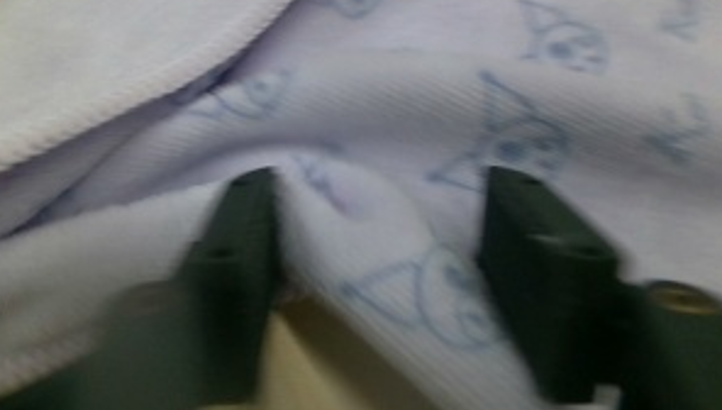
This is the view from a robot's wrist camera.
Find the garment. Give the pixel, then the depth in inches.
column 403, row 289, 3.7in

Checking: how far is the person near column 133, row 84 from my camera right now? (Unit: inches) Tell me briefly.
The camera can't see the person from here.

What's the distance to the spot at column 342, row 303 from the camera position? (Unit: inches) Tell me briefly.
It's 3.7in away.

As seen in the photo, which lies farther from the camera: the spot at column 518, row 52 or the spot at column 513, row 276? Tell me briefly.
The spot at column 518, row 52 is further.

